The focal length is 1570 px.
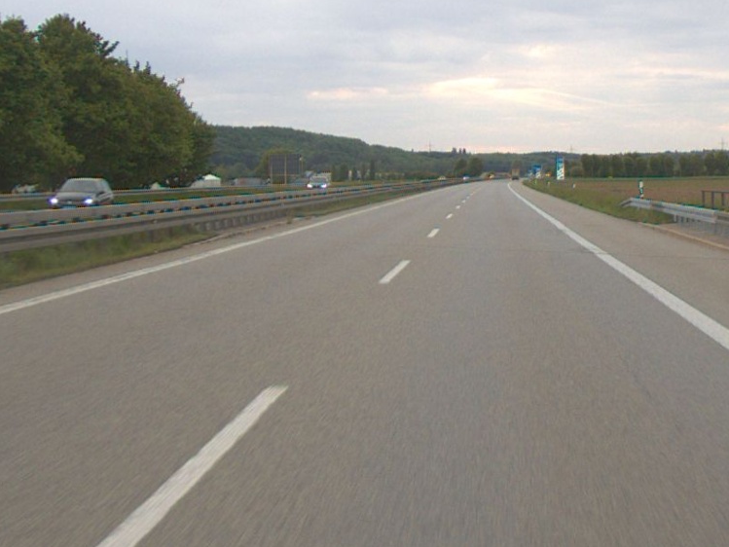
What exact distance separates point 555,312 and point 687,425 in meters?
8.53

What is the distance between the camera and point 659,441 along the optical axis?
9.29 metres

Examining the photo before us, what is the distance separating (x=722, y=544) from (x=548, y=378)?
560cm

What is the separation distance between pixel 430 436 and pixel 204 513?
249 centimetres

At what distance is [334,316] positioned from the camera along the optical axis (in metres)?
17.7

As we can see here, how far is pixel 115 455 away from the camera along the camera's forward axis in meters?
8.92

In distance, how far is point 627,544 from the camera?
6.61 m

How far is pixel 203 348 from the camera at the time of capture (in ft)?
47.5

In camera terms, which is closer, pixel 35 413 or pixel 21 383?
pixel 35 413

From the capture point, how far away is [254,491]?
7.96 meters

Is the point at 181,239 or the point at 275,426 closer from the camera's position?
the point at 275,426

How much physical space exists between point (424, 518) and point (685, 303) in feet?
42.7

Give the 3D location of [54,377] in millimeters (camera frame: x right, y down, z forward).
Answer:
(-2366, 749, 12454)

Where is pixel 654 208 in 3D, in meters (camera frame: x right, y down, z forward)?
(10.06, -2.13, 53.99)

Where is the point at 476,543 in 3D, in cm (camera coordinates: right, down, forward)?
(48, 109, 676)

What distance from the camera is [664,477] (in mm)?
8092

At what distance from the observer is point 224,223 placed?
4274 centimetres

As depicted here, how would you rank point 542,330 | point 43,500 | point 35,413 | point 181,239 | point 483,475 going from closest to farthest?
point 43,500
point 483,475
point 35,413
point 542,330
point 181,239

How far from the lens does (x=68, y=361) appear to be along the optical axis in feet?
44.2

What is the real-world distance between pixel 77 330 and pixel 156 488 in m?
8.50

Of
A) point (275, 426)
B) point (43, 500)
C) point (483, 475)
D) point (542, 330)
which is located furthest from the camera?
point (542, 330)

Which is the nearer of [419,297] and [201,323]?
[201,323]

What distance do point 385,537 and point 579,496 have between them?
4.06 ft
